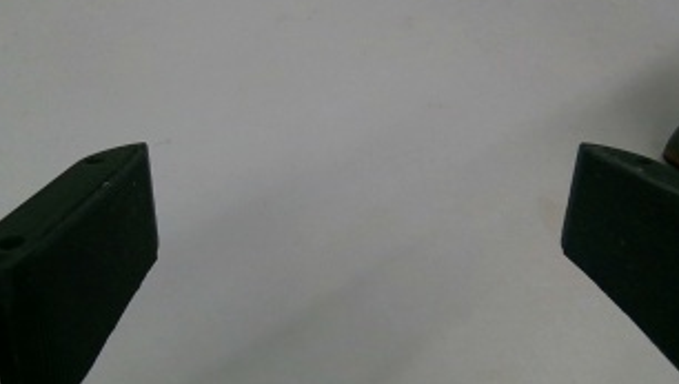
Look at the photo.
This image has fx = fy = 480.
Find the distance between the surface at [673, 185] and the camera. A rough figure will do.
about 3 inches
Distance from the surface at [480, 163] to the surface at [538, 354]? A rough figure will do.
about 4 inches
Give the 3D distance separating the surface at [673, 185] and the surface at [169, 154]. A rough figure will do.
about 8 inches
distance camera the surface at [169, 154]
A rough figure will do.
about 9 inches
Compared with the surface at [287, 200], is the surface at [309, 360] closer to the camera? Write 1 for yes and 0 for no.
1
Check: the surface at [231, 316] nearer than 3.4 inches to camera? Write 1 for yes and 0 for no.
0
